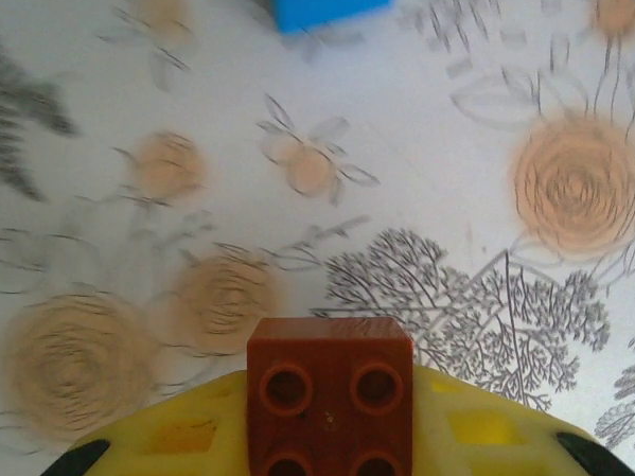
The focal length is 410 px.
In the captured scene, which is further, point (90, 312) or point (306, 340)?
point (90, 312)

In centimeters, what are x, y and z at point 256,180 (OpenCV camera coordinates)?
(-1.7, -1.5, 11.2)

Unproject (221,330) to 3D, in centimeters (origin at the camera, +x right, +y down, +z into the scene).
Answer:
(-2.6, 2.5, 11.0)

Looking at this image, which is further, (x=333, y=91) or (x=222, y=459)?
(x=333, y=91)

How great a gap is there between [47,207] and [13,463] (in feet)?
0.217

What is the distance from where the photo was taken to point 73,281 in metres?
0.108

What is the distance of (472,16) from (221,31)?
0.072 meters

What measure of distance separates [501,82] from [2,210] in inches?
5.54

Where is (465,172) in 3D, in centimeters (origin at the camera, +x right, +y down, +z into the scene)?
(4.2, -1.9, 11.6)

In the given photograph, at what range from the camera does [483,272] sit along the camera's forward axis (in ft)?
0.378

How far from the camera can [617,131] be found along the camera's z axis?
0.119 meters

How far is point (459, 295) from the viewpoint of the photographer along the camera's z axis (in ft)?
0.376

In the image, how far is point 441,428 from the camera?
65 mm

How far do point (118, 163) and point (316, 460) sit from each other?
0.088 meters

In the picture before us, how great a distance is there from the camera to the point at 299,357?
0.077m

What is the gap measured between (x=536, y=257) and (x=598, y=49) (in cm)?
6.5

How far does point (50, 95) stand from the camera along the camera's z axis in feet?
0.360

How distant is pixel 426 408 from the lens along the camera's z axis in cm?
7.1

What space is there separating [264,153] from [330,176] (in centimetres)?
1.9

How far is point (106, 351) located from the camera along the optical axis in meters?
0.108
